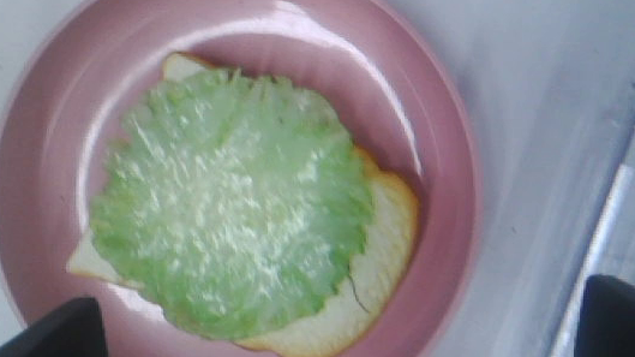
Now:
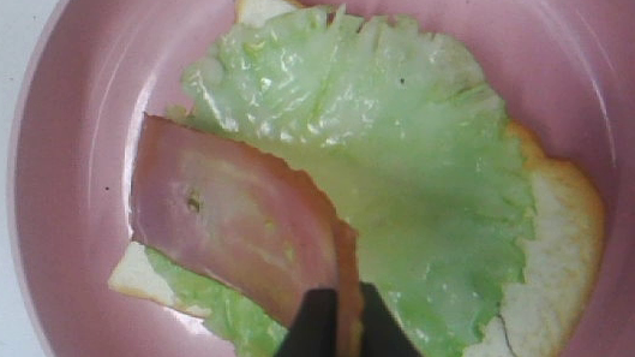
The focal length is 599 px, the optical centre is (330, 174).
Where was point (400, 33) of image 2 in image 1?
[279, 88]
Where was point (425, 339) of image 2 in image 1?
[299, 295]
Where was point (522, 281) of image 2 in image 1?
[363, 253]
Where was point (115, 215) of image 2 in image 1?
[68, 218]
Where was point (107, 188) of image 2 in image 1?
[62, 198]
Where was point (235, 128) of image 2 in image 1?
[162, 154]
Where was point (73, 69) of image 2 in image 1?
[36, 109]
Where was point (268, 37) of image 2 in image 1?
[185, 90]
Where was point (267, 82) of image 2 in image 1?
[184, 121]
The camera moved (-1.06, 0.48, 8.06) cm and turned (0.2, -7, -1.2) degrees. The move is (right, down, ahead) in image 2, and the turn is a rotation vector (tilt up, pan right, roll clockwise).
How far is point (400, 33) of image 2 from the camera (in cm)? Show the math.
Match in image 1: (279, 88)
Lens distortion: small
With the camera's turn undone = (279, 88) rotated by (-0.2, 7, 1.2) degrees = (354, 90)
Disparity in y = 90 - 33 = 57 px
Pixels from centre = 90 - 174 = -84 px
Depth = (focal length * move down - pixels from centre * move ahead) / disparity = (599 * 0.48 - (-84) * 8.06) / 57 = (287.52 - (-677.04)) / 57 = 964.56 / 57 = 16.9 cm
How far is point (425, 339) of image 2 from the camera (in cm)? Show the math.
Match in image 1: (299, 295)
Lens distortion: small
With the camera's turn undone = (299, 295) rotated by (-0.2, 7, 1.2) degrees = (370, 297)
Disparity in x = 370 - 425 = -55 px
Pixels from centre = 370 - 330 = 40 px
Depth = (focal length * move right - pixels from centre * move ahead) / disparity = (599 * (-1.06) - 40 * 8.06) / (-55) = (-634.94 - 322.4) / (-55) = -957.34 / (-55) = 17.4 cm
